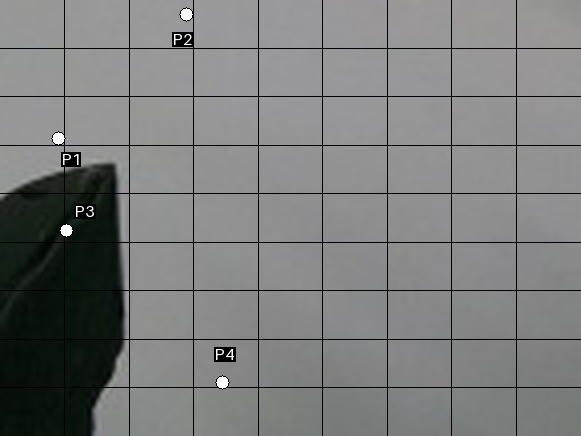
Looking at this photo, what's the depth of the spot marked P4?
around 175 mm
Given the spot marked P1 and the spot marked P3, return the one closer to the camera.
the spot marked P3
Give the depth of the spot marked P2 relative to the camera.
around 245 mm
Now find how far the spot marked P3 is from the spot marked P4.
around 97 mm
